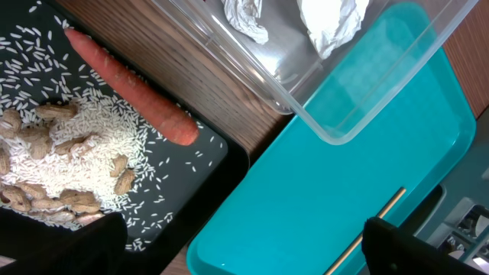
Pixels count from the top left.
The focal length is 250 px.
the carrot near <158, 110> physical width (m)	0.02
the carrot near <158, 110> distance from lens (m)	0.21
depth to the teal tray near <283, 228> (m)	0.34
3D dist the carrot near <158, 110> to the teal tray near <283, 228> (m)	0.23
